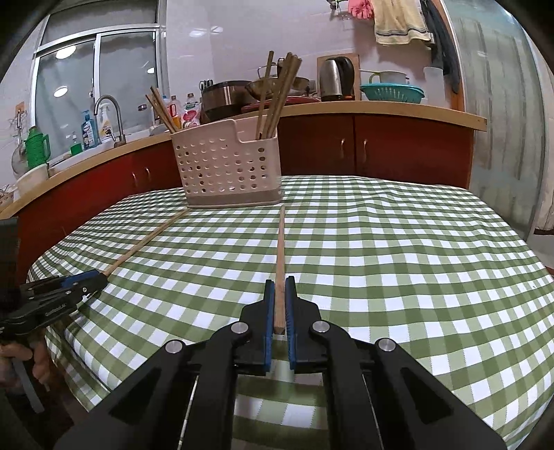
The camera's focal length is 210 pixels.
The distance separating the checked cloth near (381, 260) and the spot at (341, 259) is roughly 4 cm.
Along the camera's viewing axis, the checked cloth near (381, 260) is 19 cm out.
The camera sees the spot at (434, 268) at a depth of 16 cm.
